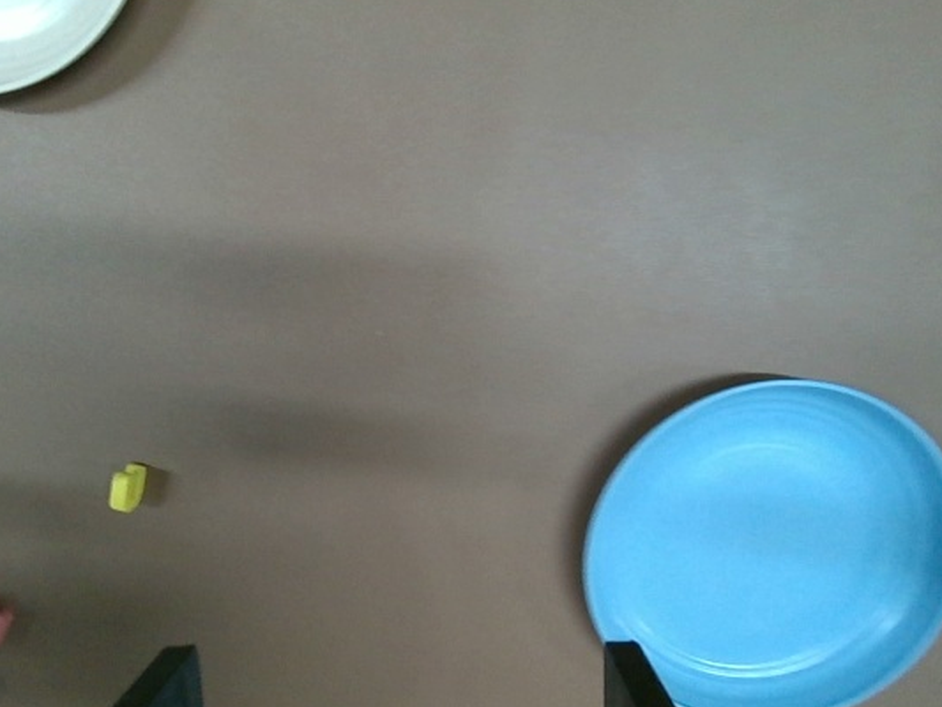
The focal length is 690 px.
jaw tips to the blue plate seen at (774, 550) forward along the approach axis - 208 millimeters.
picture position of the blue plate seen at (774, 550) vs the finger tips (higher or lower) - Higher.
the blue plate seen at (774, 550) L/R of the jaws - Right.
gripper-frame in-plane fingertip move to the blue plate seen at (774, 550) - Right by 194 millimeters, down by 46 millimeters.
